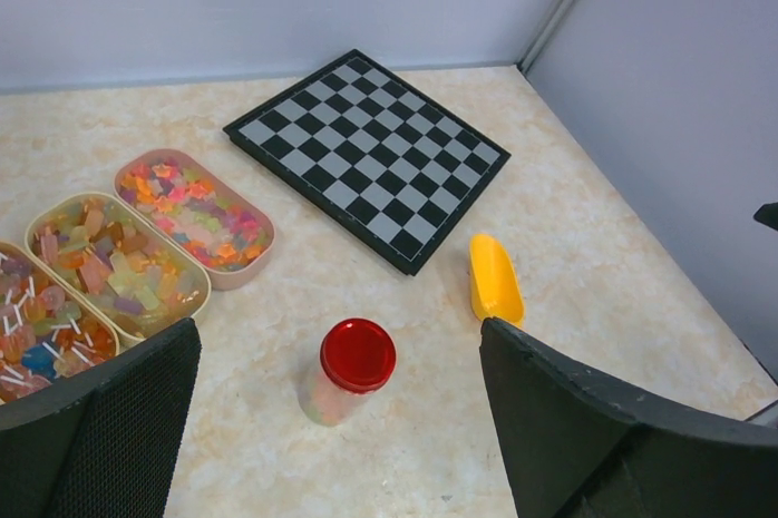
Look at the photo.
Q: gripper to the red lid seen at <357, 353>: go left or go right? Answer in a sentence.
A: Relative to my fingers, the red lid seen at <357, 353> is on my right.
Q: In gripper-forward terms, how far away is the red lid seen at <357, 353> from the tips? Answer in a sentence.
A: The along-axis distance from the fingertips to the red lid seen at <357, 353> works out to 12.3 cm.
